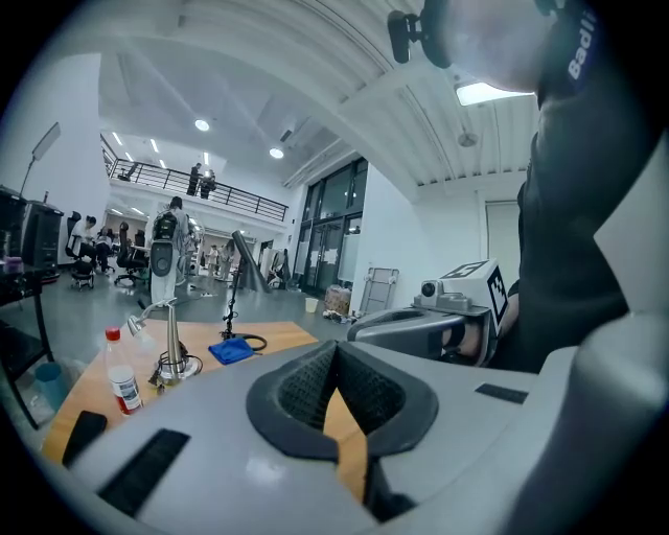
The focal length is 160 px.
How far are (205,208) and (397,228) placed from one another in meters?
5.701

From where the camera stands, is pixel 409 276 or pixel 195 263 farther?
pixel 195 263

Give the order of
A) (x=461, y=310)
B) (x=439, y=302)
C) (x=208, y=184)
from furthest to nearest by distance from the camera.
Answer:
(x=208, y=184) > (x=439, y=302) > (x=461, y=310)

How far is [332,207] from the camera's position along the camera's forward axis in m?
4.721

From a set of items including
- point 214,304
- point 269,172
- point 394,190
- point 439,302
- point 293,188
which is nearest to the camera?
point 439,302

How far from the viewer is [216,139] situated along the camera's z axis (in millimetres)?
3384

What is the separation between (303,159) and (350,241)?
3366mm

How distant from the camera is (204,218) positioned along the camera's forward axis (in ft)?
14.648

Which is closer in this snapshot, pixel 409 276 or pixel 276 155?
pixel 409 276

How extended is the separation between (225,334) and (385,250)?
2.754m

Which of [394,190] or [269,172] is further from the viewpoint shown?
[269,172]

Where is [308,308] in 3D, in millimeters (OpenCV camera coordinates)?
(-543, 893, 3173)

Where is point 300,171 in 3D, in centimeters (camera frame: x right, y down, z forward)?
(-121.6, -330.3, 500.8)

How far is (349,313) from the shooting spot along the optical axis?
321.4 centimetres

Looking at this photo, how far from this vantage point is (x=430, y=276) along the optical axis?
2230mm

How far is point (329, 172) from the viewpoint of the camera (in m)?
4.909

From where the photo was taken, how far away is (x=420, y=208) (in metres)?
2.448

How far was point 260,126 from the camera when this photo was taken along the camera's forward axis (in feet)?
10.867

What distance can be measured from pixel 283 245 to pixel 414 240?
4.793 metres

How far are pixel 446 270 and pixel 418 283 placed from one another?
485 millimetres

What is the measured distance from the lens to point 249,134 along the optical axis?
3501 millimetres

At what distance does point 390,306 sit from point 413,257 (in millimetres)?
929

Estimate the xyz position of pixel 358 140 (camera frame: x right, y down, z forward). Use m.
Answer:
(0.256, -1.407, 1.490)
